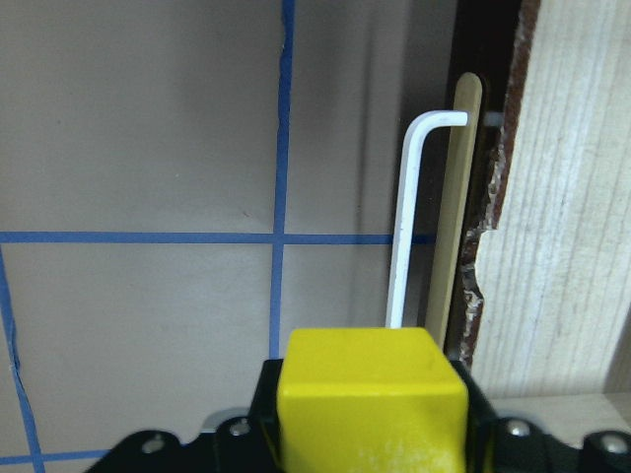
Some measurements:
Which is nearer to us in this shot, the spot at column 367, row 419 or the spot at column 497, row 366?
spot at column 367, row 419
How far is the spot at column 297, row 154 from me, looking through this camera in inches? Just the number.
15.7
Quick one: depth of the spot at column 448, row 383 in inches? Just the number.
4.8
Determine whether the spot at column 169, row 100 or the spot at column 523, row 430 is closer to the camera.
spot at column 523, row 430
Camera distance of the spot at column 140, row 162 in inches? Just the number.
15.1
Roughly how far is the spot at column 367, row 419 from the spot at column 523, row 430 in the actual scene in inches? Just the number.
1.5
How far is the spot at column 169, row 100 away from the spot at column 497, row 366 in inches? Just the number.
14.2
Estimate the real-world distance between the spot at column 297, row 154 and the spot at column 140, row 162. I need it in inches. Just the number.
5.2
